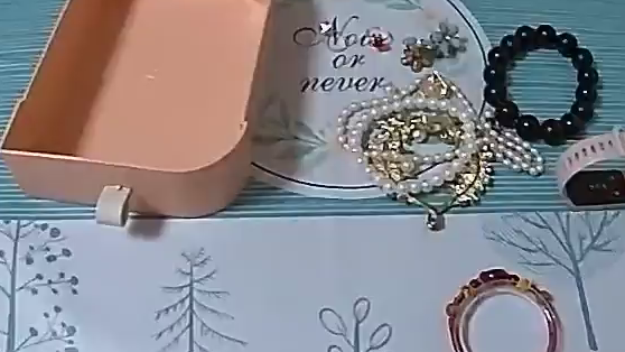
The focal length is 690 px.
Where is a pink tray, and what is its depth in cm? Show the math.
Pixel: (139, 95)
Edge pixels: (40, 59), (254, 88)
Apparent size = sqrt((254 - 40)^2 + (88 - 59)^2) = 216 px
Real size ≈ 13.4 cm
Distance = focal length * real size / apparent size = 690 * 13.4 / 216 = 42.8 cm
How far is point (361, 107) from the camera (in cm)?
41.9
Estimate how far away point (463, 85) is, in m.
0.431
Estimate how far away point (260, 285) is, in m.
0.364
